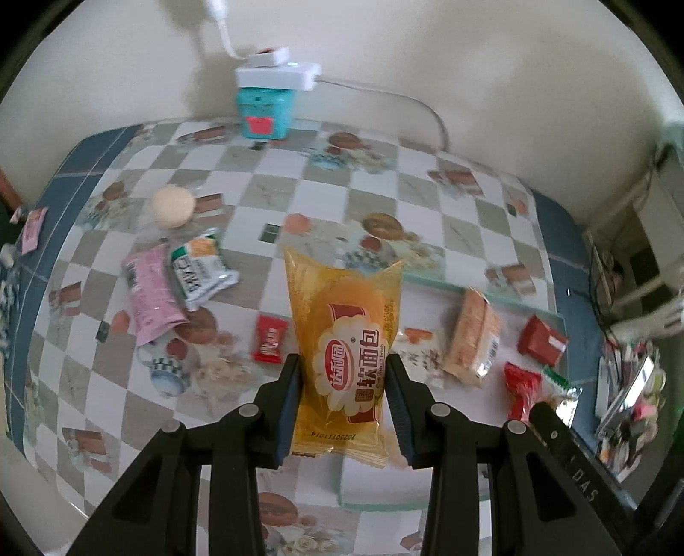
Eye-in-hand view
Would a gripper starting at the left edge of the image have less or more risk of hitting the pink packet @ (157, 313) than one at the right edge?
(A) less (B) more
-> B
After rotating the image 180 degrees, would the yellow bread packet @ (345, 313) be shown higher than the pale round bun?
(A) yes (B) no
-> A
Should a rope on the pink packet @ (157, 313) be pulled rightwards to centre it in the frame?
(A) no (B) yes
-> B
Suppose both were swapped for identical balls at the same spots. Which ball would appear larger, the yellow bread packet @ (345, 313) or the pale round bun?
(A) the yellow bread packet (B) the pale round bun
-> A
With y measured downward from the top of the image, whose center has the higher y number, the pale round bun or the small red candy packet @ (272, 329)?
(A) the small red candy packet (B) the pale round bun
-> A
